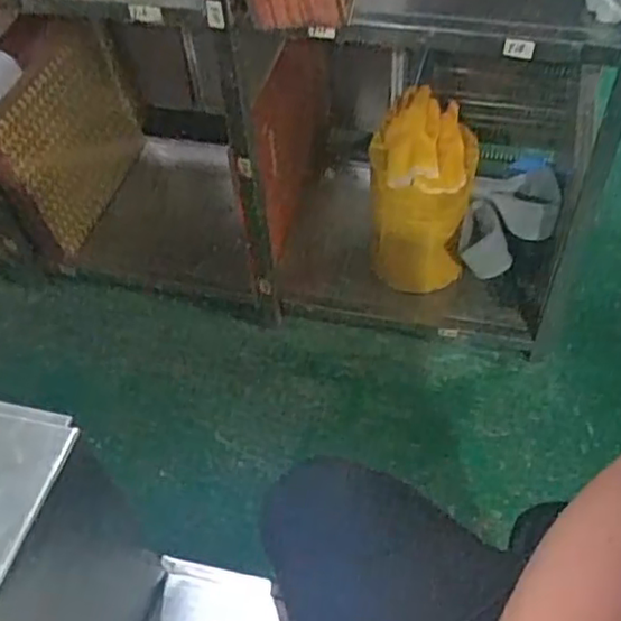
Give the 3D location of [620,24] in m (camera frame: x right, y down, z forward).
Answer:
(0.427, -0.392, 1.027)

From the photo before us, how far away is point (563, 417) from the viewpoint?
59.50 inches

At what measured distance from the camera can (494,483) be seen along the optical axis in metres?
1.437

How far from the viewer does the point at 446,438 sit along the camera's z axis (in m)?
1.506

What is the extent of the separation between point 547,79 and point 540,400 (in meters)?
0.692

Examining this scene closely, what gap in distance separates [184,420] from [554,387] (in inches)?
31.41

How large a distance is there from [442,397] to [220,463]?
19.47 inches

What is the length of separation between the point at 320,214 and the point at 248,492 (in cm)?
78.1

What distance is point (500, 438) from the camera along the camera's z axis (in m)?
1.503

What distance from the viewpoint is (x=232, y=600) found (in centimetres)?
68.2

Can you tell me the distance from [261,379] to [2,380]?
56.9 centimetres

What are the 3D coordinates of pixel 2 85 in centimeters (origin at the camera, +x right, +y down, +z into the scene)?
(-63.6, -46.1, 157.6)

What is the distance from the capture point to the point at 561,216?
138.4 centimetres

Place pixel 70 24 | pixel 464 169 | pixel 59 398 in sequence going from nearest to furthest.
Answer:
1. pixel 464 169
2. pixel 59 398
3. pixel 70 24

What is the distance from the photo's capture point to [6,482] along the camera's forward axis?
0.481 meters

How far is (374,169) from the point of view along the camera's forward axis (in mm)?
1443

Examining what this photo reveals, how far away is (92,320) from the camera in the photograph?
1.689 meters

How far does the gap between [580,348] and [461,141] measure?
0.523m

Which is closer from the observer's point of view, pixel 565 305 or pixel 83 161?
pixel 565 305

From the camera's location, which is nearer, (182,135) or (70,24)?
(70,24)

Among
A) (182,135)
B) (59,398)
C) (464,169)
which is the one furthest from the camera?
(182,135)

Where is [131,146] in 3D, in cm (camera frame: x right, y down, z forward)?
(-45.3, -41.3, 191.0)

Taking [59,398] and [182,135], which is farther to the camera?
[182,135]
